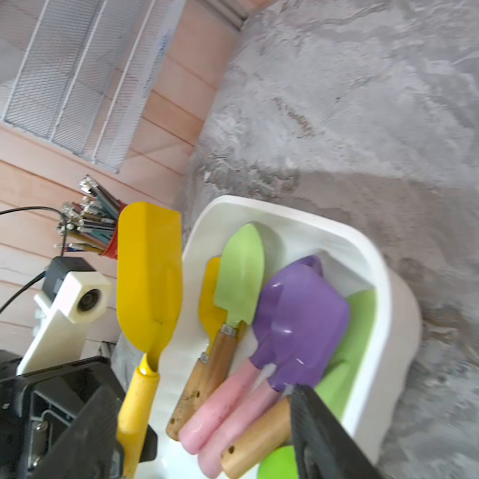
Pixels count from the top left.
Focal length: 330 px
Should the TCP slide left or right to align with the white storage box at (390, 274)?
right
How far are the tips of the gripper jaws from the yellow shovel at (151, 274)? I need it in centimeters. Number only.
10.3
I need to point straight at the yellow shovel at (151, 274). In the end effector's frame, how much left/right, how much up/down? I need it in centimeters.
left: 3.4 and down: 2.4
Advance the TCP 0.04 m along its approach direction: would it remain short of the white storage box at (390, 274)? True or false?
true
